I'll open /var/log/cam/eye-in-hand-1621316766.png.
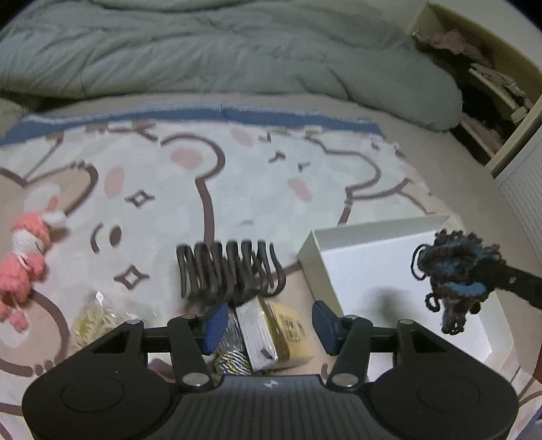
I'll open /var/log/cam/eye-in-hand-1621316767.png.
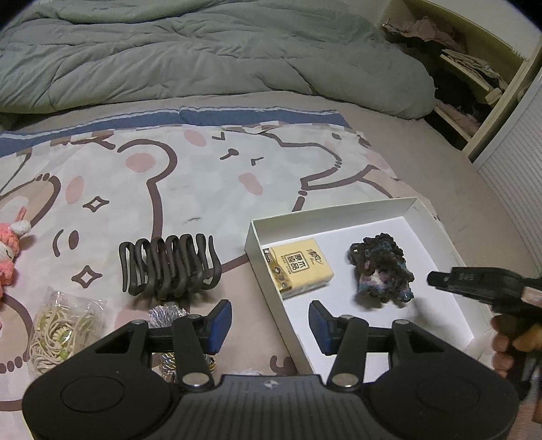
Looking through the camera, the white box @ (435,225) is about 364 millimeters away.
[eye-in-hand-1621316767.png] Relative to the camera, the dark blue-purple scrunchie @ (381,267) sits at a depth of 276 millimeters.
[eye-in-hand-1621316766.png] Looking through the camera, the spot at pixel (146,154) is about 307 millimeters away.
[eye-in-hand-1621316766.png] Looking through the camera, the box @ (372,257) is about 325 millimeters away.
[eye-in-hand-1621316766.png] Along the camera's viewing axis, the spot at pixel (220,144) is 358 millimeters out.
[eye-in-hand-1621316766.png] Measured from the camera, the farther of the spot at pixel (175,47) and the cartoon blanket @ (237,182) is the spot at pixel (175,47).
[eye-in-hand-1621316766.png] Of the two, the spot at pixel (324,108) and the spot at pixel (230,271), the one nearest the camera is the spot at pixel (230,271).
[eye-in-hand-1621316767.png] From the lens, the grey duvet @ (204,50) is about 468 millimeters away.
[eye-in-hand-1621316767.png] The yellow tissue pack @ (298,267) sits 268 millimeters from the camera.
